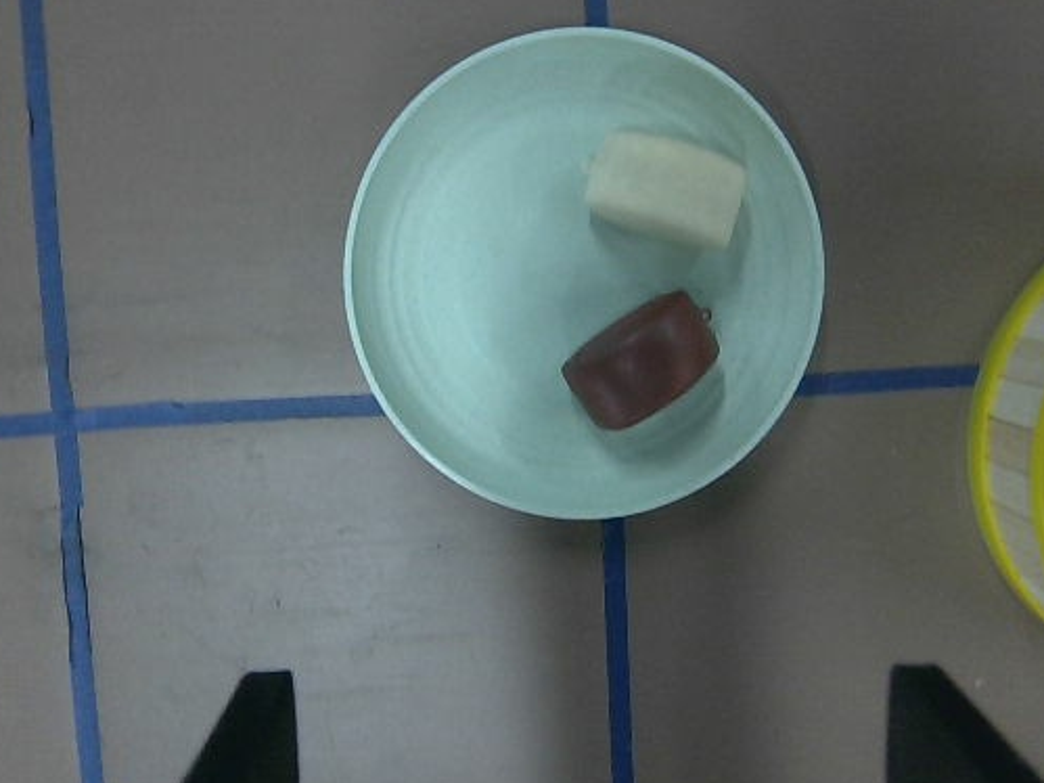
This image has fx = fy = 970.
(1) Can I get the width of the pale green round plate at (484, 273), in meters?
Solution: Approximately 0.198 meters.
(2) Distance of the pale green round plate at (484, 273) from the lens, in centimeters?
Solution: Approximately 42.2 centimeters.
